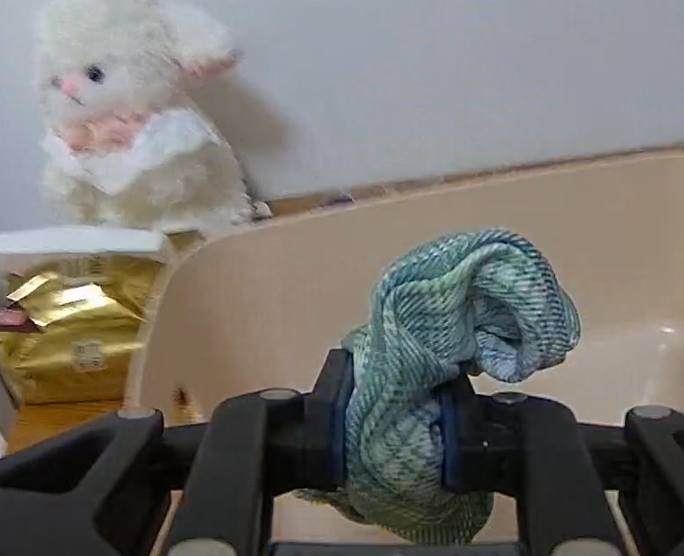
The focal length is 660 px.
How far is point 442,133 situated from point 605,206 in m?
0.258

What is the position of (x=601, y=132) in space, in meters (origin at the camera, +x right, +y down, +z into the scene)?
(0.243, -0.135, 0.573)

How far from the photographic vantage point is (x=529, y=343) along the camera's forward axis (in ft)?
0.397

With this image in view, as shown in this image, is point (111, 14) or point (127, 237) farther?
point (111, 14)

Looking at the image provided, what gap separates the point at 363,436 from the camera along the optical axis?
12.0 cm

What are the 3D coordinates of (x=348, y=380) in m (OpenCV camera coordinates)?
(0.001, 0.020, 0.128)

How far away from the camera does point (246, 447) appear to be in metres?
0.090

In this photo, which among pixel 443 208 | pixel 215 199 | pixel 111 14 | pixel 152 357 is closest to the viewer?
pixel 152 357

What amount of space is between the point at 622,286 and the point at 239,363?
0.219 metres

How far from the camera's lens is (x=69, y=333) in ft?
1.233

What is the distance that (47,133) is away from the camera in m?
0.438

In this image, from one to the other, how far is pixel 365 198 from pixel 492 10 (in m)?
0.196

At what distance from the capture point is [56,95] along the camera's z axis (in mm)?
412

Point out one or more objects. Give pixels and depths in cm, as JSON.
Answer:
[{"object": "white plush toy", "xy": [132, 111], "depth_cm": 42.1}, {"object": "bunched green-blue cloth", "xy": [457, 313], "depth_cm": 11.8}, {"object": "gold foil packet", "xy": [70, 330], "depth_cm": 37.6}]

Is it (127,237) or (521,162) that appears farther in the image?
(521,162)

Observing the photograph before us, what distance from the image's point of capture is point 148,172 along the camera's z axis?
411 mm

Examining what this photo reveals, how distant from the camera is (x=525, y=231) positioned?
13.02 inches

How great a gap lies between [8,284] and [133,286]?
0.091 m
